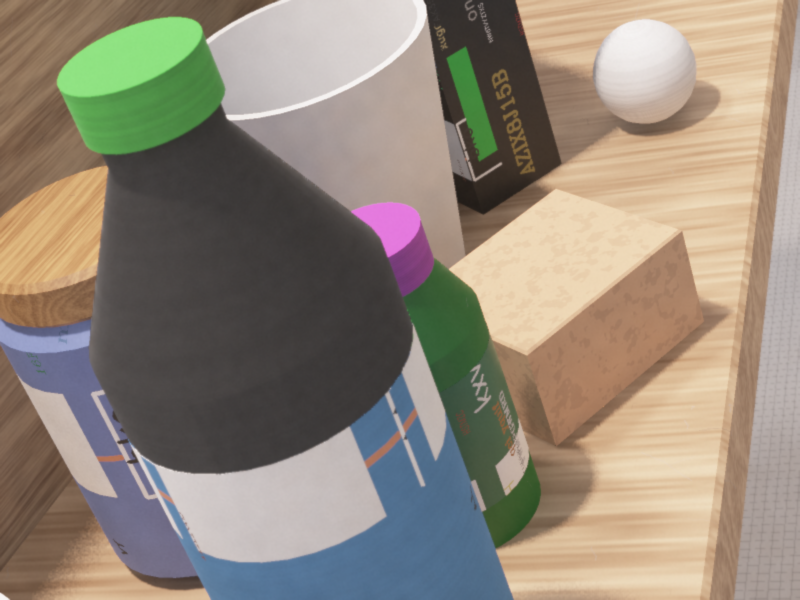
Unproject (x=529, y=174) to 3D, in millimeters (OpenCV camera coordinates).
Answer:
(50, -48, 614)

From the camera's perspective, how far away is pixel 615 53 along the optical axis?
0.606 metres

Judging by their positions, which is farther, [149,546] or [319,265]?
[149,546]

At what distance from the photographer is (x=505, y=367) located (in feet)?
1.583

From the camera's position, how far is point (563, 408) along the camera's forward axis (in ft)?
1.588

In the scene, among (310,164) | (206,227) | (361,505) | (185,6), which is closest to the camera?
(206,227)

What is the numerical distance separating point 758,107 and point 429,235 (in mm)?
149

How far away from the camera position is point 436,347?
423 mm

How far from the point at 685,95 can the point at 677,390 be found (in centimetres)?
16.0

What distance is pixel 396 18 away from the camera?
0.562 m

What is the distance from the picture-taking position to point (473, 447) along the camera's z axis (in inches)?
17.35

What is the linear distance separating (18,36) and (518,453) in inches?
8.49

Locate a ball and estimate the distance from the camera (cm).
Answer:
[644, 71], 60.0 cm

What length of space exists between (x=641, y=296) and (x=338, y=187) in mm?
106

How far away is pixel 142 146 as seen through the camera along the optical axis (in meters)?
0.306

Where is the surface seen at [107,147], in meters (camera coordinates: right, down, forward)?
(-0.056, -0.029, 0.308)

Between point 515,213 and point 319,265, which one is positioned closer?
point 319,265

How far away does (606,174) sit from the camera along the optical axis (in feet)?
1.989
